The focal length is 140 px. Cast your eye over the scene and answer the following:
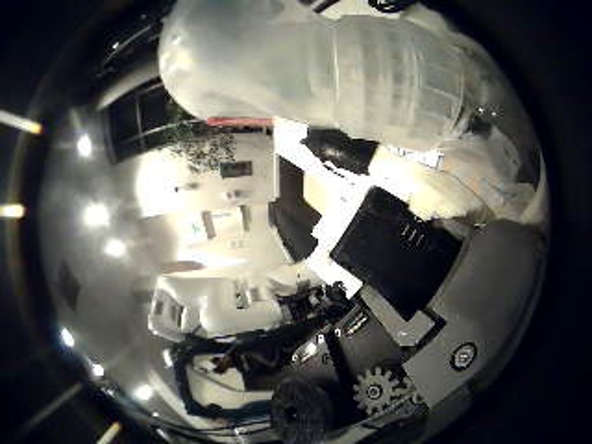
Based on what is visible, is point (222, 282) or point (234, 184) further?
point (234, 184)

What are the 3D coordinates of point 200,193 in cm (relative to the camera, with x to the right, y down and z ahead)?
(-215.3, -59.7, 289.8)

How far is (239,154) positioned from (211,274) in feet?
9.140

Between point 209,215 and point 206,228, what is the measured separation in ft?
1.403

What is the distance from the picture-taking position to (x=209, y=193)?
2981 mm

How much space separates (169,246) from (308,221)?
13.407 feet

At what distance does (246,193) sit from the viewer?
3.314m

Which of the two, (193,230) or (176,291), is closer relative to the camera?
(176,291)

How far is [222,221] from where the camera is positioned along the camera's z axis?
3654mm

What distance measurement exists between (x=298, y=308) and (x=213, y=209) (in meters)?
3.388

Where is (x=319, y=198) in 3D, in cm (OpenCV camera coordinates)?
(22.7, -17.4, 121.0)

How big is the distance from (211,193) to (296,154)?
2.947 metres

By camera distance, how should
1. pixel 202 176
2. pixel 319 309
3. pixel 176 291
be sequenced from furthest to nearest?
pixel 202 176, pixel 319 309, pixel 176 291

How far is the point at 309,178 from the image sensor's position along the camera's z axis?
4.325 ft

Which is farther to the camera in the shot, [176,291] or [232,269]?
[232,269]

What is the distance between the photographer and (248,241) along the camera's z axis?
4.083m

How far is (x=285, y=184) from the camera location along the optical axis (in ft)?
10.162

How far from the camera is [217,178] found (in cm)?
288.8

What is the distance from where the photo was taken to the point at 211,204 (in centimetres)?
312.8

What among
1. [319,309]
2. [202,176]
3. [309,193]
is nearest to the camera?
[319,309]

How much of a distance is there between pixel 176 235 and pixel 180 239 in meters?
0.157

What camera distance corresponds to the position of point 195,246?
3.600 m

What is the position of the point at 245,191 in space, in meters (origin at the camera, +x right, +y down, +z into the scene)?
(-1.157, -0.663, 3.273)
